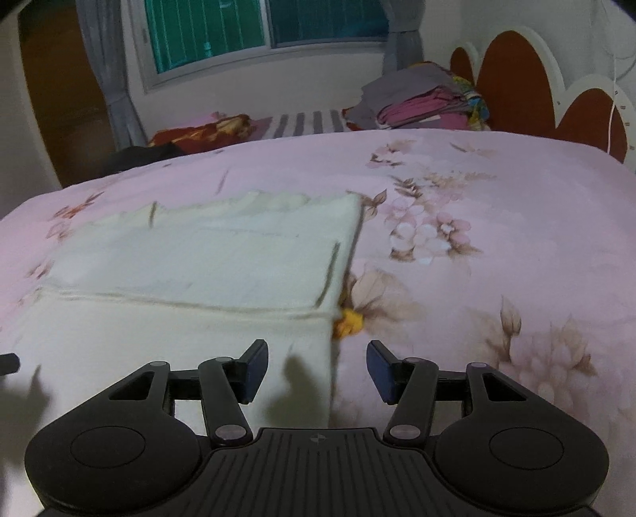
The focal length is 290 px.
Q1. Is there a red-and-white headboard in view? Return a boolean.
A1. True

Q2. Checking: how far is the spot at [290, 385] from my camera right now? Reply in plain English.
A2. Measured from the camera, the spot at [290, 385] is 17 centimeters away.

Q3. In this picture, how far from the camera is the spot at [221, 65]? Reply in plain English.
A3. The range from the camera to the spot at [221, 65] is 146 centimeters.

